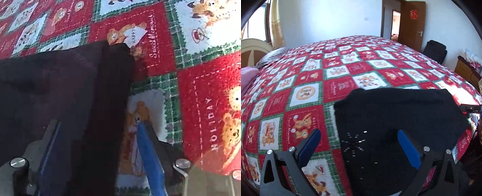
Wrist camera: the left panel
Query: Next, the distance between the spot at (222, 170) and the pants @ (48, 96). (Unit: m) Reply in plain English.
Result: Measured point to point, the spot at (222, 170) and the pants @ (48, 96) are 0.142 m apart.
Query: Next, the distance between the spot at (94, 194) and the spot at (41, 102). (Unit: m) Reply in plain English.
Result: Measured point to point, the spot at (94, 194) and the spot at (41, 102) are 0.091 m apart.
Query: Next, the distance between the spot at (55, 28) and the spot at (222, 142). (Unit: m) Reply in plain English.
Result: Measured point to point, the spot at (55, 28) and the spot at (222, 142) are 0.265 m apart.
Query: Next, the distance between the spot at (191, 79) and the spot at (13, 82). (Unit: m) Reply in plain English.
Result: Measured point to point, the spot at (191, 79) and the spot at (13, 82) are 0.178 m apart.
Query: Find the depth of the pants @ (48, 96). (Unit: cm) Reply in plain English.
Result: The depth of the pants @ (48, 96) is 16.2 cm.
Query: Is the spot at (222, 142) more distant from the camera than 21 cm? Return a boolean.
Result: False
